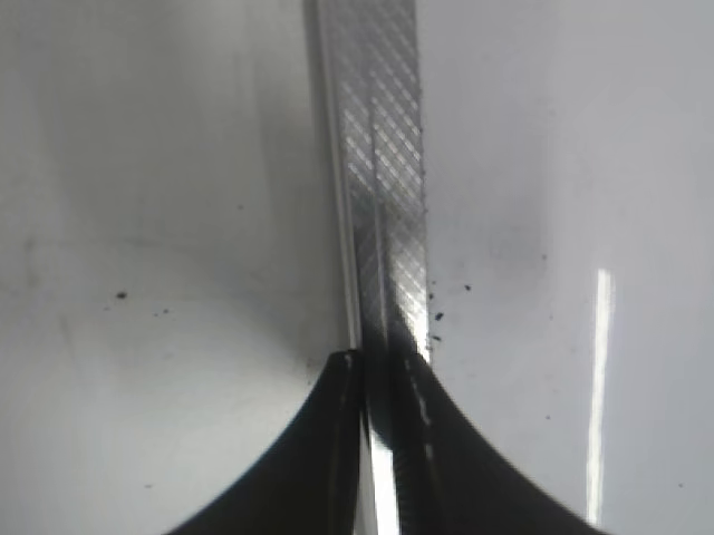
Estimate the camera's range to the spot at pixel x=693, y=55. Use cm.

about 12.3 cm

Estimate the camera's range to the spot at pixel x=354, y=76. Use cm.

about 10.7 cm

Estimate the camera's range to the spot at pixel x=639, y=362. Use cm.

about 14.4 cm

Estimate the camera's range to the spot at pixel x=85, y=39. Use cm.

about 10.1 cm

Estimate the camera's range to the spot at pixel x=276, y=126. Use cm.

about 11.2 cm

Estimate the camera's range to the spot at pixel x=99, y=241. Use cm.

about 11.2 cm

